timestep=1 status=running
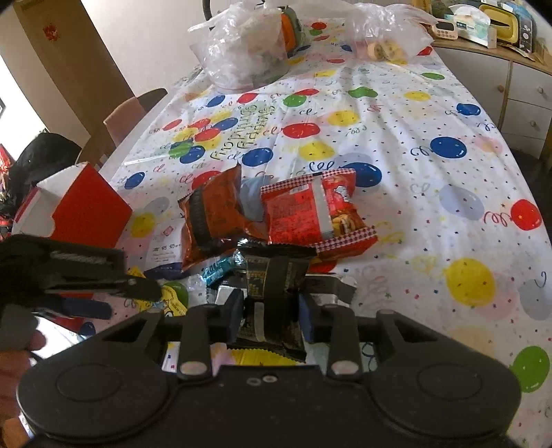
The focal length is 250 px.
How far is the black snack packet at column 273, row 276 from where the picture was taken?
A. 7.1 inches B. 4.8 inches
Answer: B. 4.8 inches
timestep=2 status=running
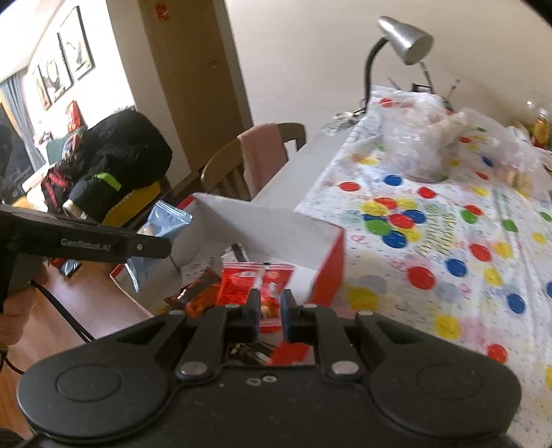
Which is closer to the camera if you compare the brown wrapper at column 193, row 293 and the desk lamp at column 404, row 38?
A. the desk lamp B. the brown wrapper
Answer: B. the brown wrapper
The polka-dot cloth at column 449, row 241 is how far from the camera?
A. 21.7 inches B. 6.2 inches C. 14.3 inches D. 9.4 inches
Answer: C. 14.3 inches
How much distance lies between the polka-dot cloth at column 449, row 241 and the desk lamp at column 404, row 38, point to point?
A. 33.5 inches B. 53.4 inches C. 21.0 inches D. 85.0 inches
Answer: C. 21.0 inches
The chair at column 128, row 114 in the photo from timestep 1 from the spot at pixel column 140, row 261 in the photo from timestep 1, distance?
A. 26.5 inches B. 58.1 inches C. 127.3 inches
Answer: A. 26.5 inches
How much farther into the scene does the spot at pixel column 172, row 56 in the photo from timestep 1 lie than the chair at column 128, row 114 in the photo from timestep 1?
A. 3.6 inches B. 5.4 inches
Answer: B. 5.4 inches
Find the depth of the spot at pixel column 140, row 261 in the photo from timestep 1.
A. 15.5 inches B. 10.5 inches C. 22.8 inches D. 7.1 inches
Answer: B. 10.5 inches
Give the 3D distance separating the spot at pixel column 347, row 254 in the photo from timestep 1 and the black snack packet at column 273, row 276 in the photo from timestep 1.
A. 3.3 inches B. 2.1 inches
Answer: A. 3.3 inches
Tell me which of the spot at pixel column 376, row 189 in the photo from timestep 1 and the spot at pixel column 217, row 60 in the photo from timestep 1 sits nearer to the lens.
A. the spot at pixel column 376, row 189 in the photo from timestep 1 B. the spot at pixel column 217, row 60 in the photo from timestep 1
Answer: A. the spot at pixel column 376, row 189 in the photo from timestep 1
